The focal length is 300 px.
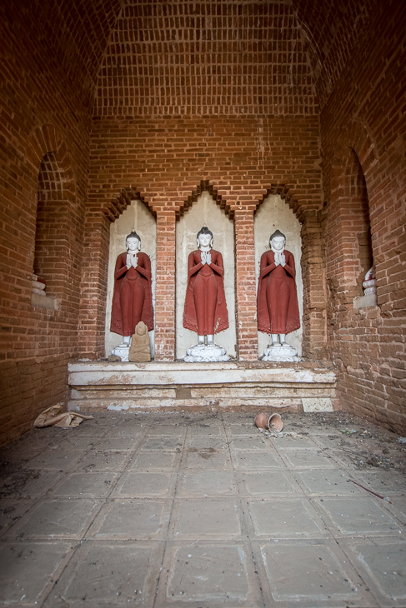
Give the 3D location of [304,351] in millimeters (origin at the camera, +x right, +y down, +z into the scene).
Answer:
(1803, 835, 5289)

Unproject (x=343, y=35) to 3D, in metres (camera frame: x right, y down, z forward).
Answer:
(2.00, -3.82, 4.23)

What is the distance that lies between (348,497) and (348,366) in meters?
2.40

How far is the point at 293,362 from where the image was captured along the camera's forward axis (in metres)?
4.54

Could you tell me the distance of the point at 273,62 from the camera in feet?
17.4

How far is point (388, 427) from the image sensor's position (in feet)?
11.0

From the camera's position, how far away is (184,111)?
217 inches

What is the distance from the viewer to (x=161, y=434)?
341 cm

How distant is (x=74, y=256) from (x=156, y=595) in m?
4.53

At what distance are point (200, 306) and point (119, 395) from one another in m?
1.93

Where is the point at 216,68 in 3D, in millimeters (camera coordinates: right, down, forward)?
(239, -4211, 5336)

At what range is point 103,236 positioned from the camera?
5.38 meters

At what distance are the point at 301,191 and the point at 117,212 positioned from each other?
3.42 m

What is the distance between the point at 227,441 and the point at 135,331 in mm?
2452

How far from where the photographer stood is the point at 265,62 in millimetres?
5297

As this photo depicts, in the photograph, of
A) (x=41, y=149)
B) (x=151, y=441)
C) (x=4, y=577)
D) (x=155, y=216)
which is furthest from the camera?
(x=155, y=216)

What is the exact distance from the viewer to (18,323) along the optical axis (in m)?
3.41

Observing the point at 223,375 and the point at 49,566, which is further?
the point at 223,375

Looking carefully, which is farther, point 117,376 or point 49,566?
point 117,376

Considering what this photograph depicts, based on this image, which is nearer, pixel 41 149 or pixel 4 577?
pixel 4 577

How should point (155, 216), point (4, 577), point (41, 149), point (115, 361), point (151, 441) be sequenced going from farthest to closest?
point (155, 216), point (115, 361), point (41, 149), point (151, 441), point (4, 577)

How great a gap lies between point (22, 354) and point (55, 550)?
2.37 metres

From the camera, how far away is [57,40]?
165 inches
